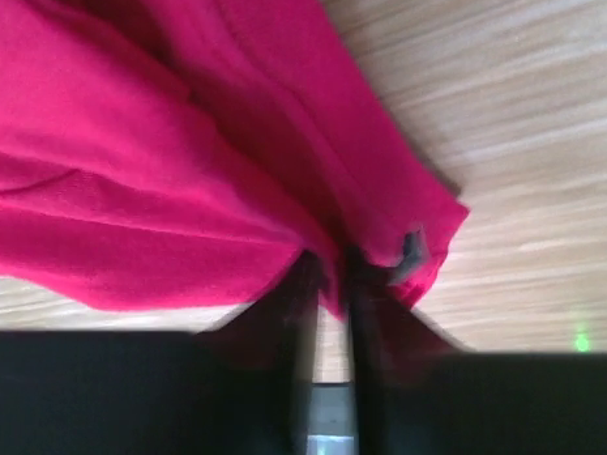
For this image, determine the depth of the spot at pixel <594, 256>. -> about 5.7 inches
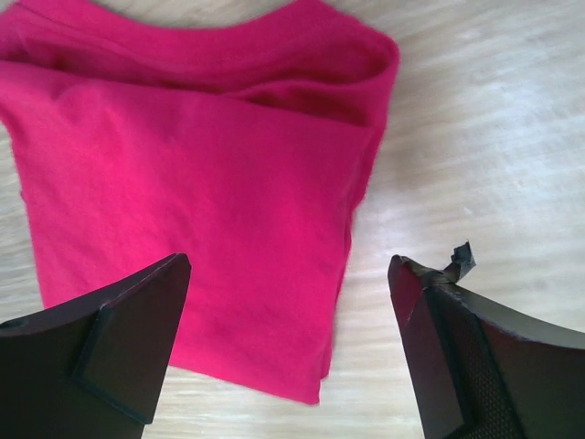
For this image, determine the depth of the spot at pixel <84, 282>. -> about 9.5 inches
